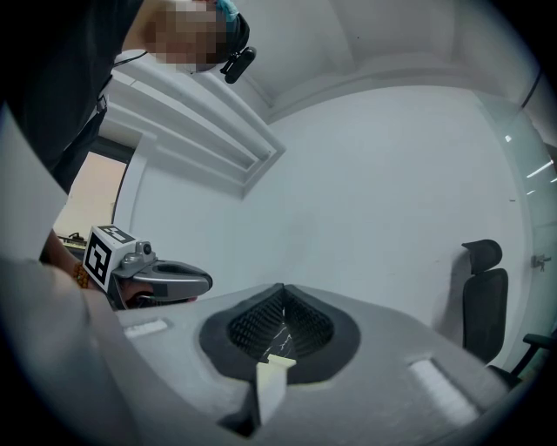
- How far off is pixel <240, 241> from whoever took this picture?
- 52.0 inches.
- How far off is pixel <295, 259> from whoever took this picture?
- 37.6 inches.
- How far off is pixel <209, 206> from whoever took this picture?
- 44.9 inches.
- How far off is pixel <197, 175> from whoever took this picture?
- 41.4 inches.
- How far off is pixel <322, 235> from whoever took this picture?
- 34.7 inches.
- How far off is pixel <269, 148> from whoever took this picture?
- 52.5 inches.
- distance from camera to pixel <311, 262>?
- 34.8 inches.
- What is the distance between pixel <197, 175> and pixel <209, 206>, measured point to point?
- 11.9 inches.
